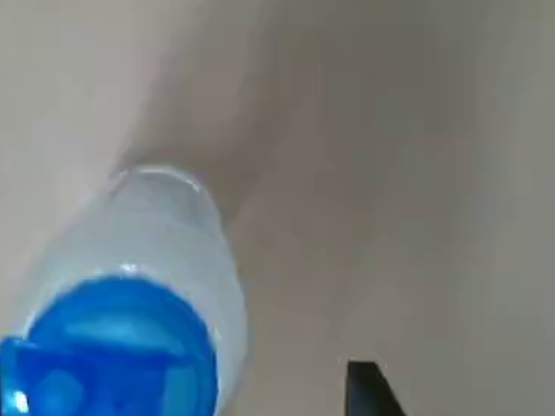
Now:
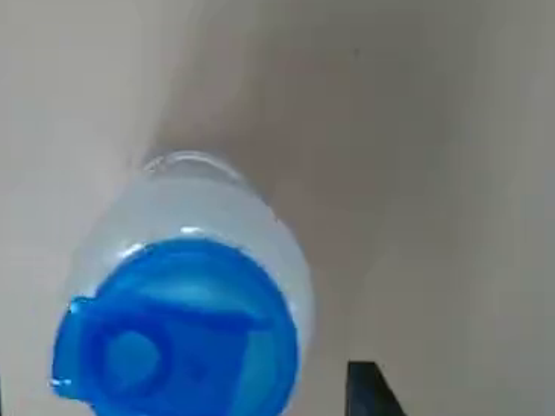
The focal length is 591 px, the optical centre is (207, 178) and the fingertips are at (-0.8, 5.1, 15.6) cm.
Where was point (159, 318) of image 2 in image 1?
[84, 357]
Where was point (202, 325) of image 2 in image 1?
[124, 362]
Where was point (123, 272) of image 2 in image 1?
[54, 310]
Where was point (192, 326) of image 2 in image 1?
[115, 364]
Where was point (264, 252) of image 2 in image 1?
[194, 286]
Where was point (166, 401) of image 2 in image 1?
out of view
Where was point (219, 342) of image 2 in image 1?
[139, 377]
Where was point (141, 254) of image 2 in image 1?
[73, 292]
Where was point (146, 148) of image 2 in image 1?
[120, 156]
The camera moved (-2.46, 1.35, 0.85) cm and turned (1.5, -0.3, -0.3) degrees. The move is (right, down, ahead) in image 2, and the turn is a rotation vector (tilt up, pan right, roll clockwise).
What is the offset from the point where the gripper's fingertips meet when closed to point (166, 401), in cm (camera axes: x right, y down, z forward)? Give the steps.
In image 1: out of view, so can't triangulate
Depth by eye ≈ 16.8 cm
Right of the camera = (x - centre x) * depth / focal length = (166 - 207) * 16.8 / 591 = -1.2 cm
Down from the camera = (y - centre y) * depth / focal length = (401 - 178) * 16.8 / 591 = 6.3 cm
Offset = (right, down, depth) - fingertips = (-1.2, 6.3, 16.8) - (-0.8, 5.1, 15.6) = (-0.4, 1.2, 1.2) cm
Between the fingers? maybe
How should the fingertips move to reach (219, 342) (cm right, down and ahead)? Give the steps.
In image 1: (139, 377)
Lens distortion: small
Without the rotation = (139, 377) rotated by (-1.5, 0.3, 0.3) degrees = (140, 394)
Disparity in x = 140 - 219 = -79 px
Pixels from centre = 140 - 207 = -67 px
Depth = (focal length * move right - pixels from centre * move ahead) / disparity = (591 * (-2.46) - (-67) * 0.85) / (-79) = (-1453.86 - (-56.95)) / (-79) = -1396.91 / (-79) = 17.7 cm
Right of the camera = (x - centre x) * depth / focal length = (219 - 207) * 17.7 / 591 = 0.4 cm
Down from the camera = (y - centre y) * depth / focal length = (342 - 178) * 17.7 / 591 = 4.9 cm
Offset = (right, down, depth) - fingertips = (0.4, 4.9, 17.7) - (-0.8, 5.1, 15.6) = (1.2, -0.2, 2.1) cm
Between the fingers? no
